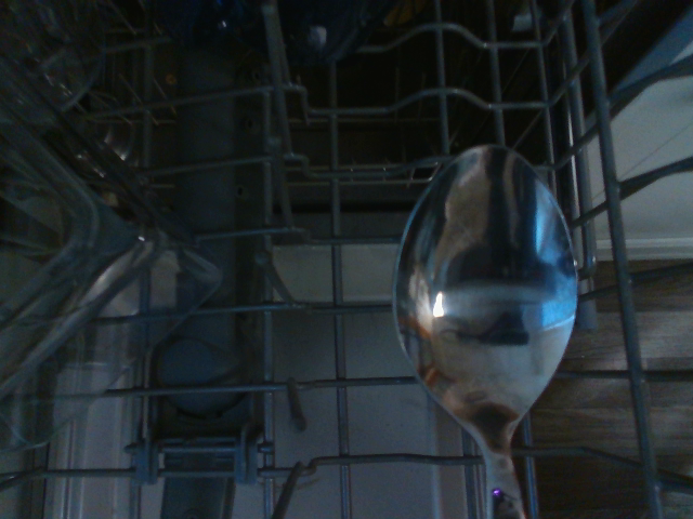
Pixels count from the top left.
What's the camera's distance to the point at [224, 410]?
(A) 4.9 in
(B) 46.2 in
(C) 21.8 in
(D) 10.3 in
(D)
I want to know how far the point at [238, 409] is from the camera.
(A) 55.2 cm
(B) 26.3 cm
(B)
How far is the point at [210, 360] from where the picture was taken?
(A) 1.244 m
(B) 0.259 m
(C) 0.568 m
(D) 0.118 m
(B)
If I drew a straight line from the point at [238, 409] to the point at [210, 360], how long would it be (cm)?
2.3 cm
